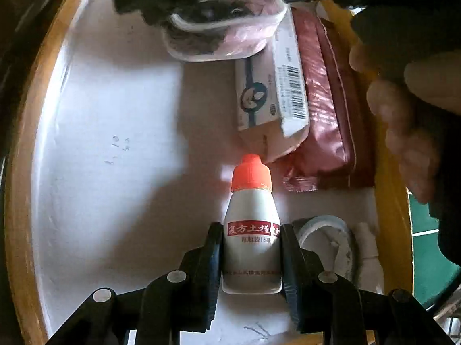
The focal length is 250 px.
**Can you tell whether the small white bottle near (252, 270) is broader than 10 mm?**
Yes.

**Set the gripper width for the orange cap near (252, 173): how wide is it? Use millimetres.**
18 mm.

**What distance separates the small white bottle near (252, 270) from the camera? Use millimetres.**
99 mm.

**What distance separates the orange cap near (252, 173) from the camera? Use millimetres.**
120 mm.

